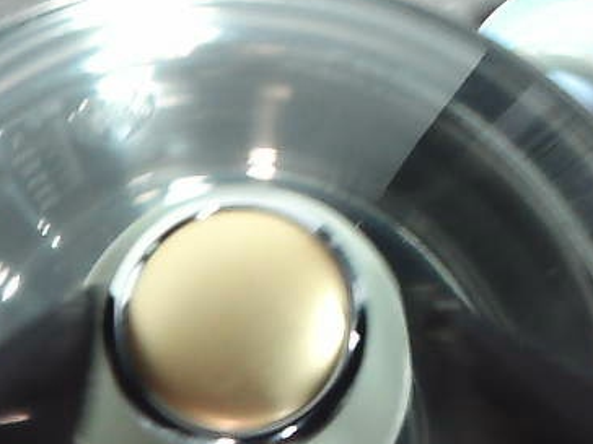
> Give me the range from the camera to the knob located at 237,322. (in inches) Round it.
5
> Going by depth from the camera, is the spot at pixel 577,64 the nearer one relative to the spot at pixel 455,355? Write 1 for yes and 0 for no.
0
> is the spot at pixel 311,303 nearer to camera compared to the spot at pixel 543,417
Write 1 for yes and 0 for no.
0
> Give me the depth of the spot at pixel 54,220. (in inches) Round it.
9
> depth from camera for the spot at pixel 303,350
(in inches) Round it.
5
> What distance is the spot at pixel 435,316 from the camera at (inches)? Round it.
5
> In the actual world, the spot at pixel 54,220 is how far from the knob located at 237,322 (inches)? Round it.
5
